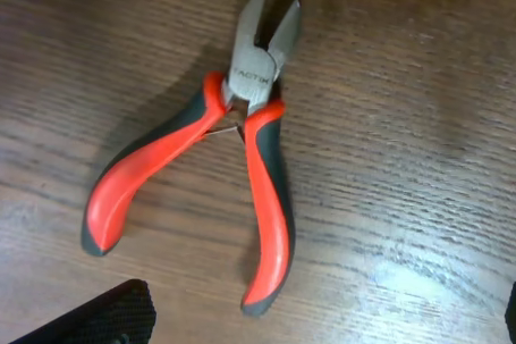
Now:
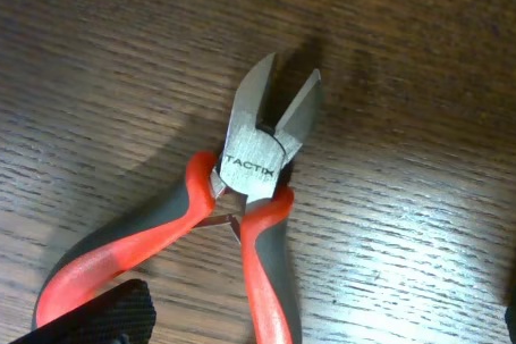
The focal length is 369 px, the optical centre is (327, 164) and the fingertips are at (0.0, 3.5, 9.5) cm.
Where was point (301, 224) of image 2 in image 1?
[291, 134]
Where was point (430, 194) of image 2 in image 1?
[389, 104]
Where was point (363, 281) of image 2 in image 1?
[344, 184]
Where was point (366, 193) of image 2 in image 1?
[341, 105]
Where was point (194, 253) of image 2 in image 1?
[208, 165]
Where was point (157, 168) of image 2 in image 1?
[179, 92]
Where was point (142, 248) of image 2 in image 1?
[168, 150]
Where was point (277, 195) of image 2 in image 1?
[271, 101]
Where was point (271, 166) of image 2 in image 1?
[266, 75]
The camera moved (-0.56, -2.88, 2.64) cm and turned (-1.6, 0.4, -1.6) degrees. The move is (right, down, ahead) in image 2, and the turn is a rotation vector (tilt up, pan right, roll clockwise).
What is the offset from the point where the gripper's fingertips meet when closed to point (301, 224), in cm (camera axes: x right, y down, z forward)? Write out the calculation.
Same point in image 1: (291, 134)
Lens distortion: small
Corrected for the turn = (291, 134) rotated by (1.6, -0.4, 1.6) degrees = (289, 123)
Shift in y = 123 - 224 = -101 px
Pixels from centre = 123 - 164 = -41 px
Depth = (focal length * move down - pixels from centre * move ahead) / shift = (369 * (-2.88) - (-41) * 2.64) / (-101) = (-1062.72 - (-108.24)) / (-101) = -954.48 / (-101) = 9.5 cm
Right of the camera = (x - centre x) * depth / focal length = (301 - 327) * 9.5 / 369 = -0.7 cm
Down from the camera = (y - centre y) * depth / focal length = (224 - 164) * 9.5 / 369 = 1.5 cm
From the fingertips = (right, down, depth) - fingertips = (-0.7, 1.5, 9.5) - (0.0, 3.5, 9.5) = (-0.7, -2.0, 0.0) cm
Between the fingers? maybe
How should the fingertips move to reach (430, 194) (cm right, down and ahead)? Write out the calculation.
Same point in image 1: (389, 104)
Lens distortion: small
Corrected for the turn = (389, 104) rotated by (1.6, -0.4, 1.6) degrees = (388, 95)
Shift in y = 95 - 194 = -99 px
Pixels from centre = 95 - 164 = -69 px
Depth = (focal length * move down - pixels from centre * move ahead) / shift = (369 * (-2.88) - (-69) * 2.64) / (-99) = (-1062.72 - (-182.16)) / (-99) = -880.56 / (-99) = 8.9 cm
Right of the camera = (x - centre x) * depth / focal length = (430 - 327) * 8.9 / 369 = 2.5 cm
Down from the camera = (y - centre y) * depth / focal length = (194 - 164) * 8.9 / 369 = 0.7 cm
From the fingertips = (right, down, depth) - fingertips = (2.5, 0.7, 8.9) - (0.0, 3.5, 9.5) = (2.5, -2.8, -0.6) cm
Between the fingers? no
